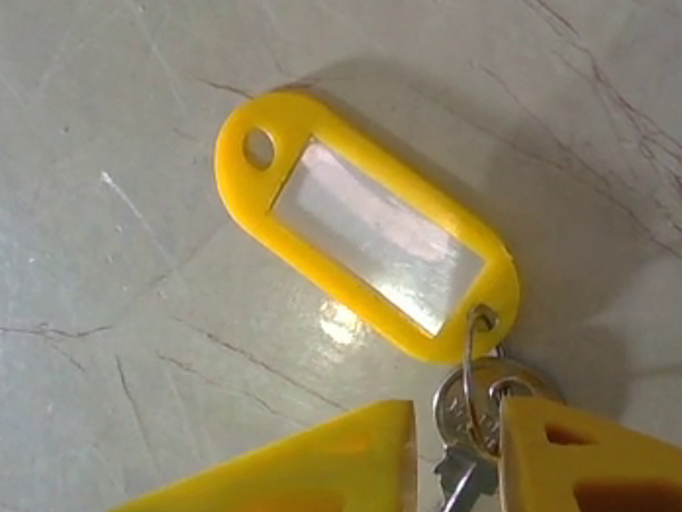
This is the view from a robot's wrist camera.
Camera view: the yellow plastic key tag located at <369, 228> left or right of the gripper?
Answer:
left
